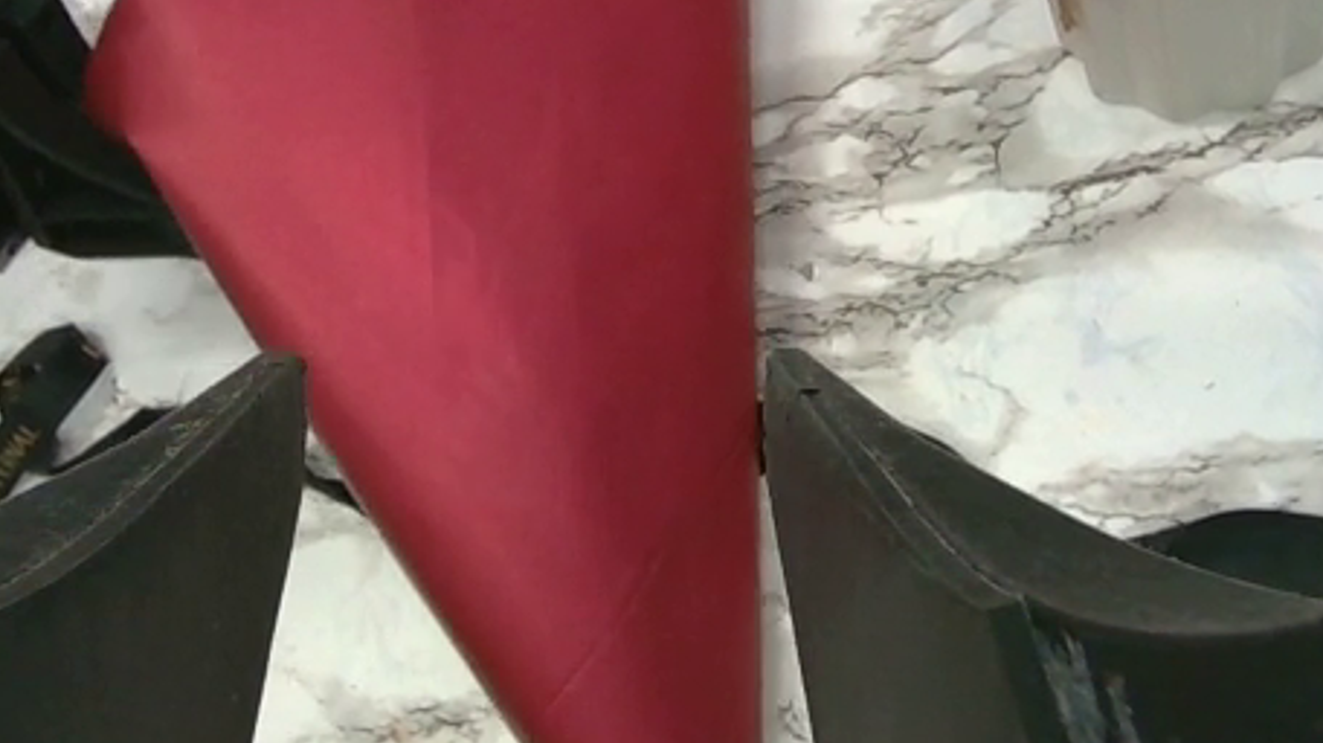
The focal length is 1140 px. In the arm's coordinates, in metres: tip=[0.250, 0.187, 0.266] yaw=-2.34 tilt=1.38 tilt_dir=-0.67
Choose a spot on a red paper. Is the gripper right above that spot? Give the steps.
Red paper: pixel (425, 76)
Spot straight below the gripper: (972, 628)
Error right in the picture ≈ -0.112 m
Error up in the picture ≈ 0.160 m
Picture right, in the arm's axes = (cos(yaw), sin(yaw)) = (cos(-2.34), sin(-2.34)) = (-0.696, -0.718)
Picture up, in the arm's axes = (-sin(yaw), cos(yaw)) = (0.718, -0.696)
Move = error right * picture right + error up * picture up = -0.112 * (-0.696, -0.718) + 0.160 * (0.718, -0.696) = (0.193, -0.031) m
New position = tip + move = (0.250, 0.187) + (0.193, -0.031) = (0.443, 0.156) m
Distance to move = sqrt(0.193^2 + (-0.031)^2) = 0.195 m
Lined up (within 0.02 m)? 0.195 >= 0.02, so no
